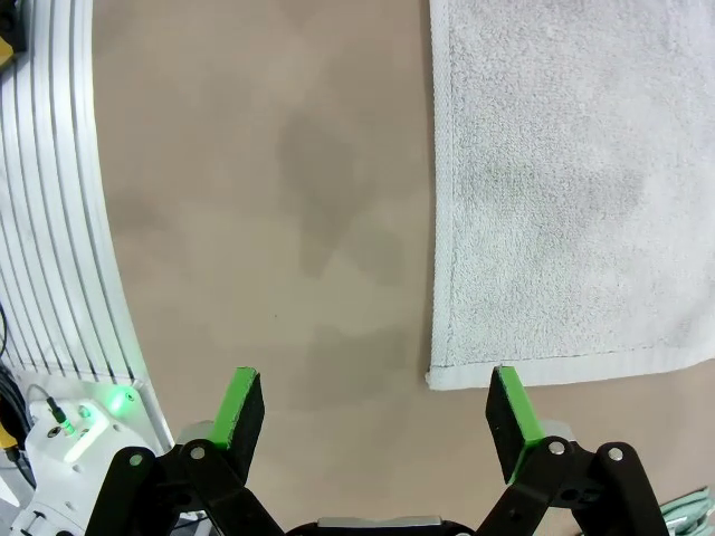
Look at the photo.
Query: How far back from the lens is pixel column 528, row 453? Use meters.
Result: 0.095 meters
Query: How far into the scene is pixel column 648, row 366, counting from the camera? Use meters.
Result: 0.191 meters
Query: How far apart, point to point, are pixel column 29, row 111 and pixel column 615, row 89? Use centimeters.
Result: 47.7 centimeters
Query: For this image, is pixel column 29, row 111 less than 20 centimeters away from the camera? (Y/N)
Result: N
